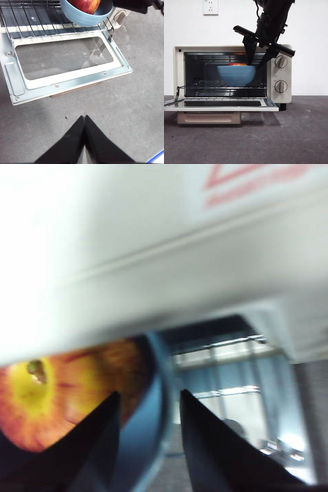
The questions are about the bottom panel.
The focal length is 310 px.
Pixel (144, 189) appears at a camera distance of 5cm.
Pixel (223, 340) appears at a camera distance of 21cm.
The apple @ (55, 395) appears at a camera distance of 13cm.
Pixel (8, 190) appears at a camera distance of 6cm.
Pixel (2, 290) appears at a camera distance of 6cm.
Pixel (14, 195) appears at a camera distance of 6cm.
